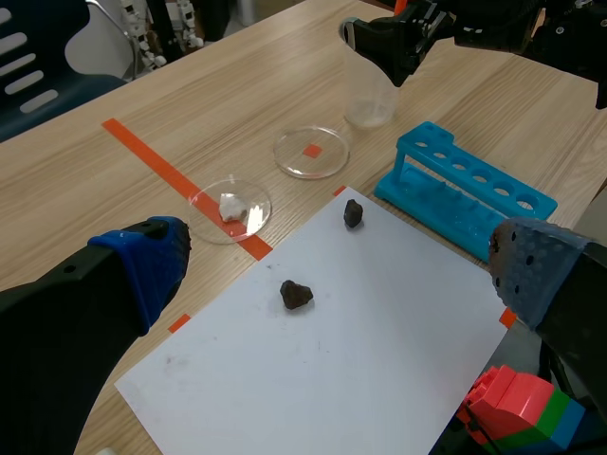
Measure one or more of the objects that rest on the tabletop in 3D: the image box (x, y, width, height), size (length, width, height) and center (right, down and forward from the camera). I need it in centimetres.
1. blue test tube rack: [375, 122, 182, 140], [15.0, 7.5, 7.6], [15.7, -3.7, 37.0] cm

